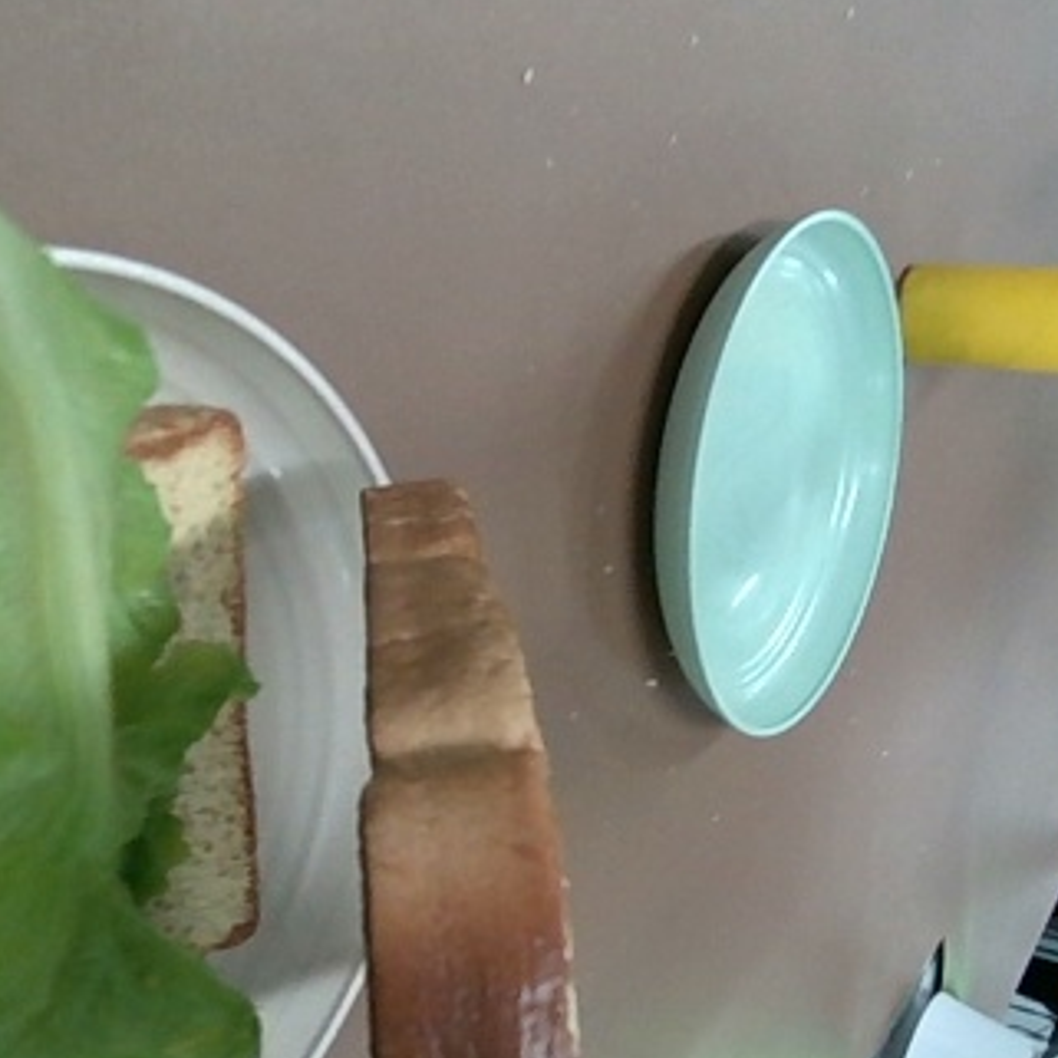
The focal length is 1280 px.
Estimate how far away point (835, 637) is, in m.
0.572
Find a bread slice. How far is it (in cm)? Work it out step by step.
Pixel: (476, 1039)
Opposite edges: (371, 969), (568, 960)
Span in the image = sqrt((568 - 371)^2 + (969 - 960)^2) = 197 px
True span: about 1.9 cm
Depth = focal length * true span / span in the image = 1280 * 1.9 / 197 = 12.3 cm
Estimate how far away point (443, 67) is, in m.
0.322
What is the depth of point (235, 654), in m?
0.237
